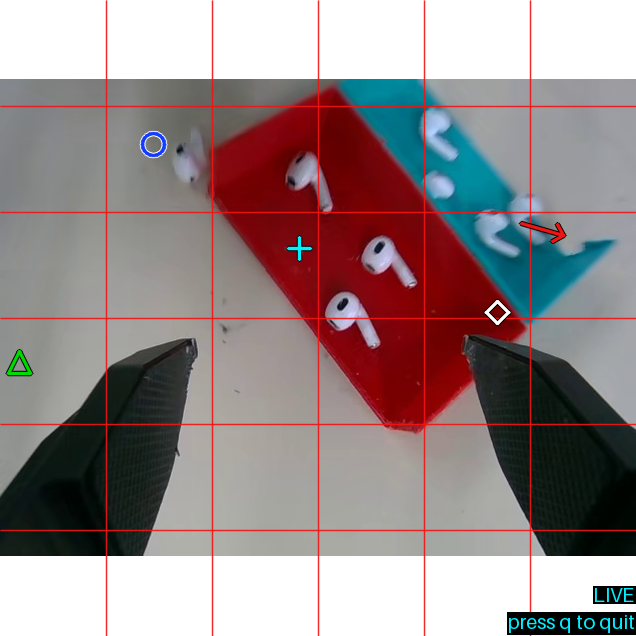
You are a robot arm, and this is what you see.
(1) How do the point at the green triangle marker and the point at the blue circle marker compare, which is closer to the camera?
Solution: the point at the green triangle marker
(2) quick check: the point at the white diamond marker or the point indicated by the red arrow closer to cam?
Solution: the point at the white diamond marker
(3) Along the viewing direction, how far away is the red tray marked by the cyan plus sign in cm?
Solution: 22.0 cm
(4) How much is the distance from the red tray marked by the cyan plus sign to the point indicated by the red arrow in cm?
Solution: 17.4 cm
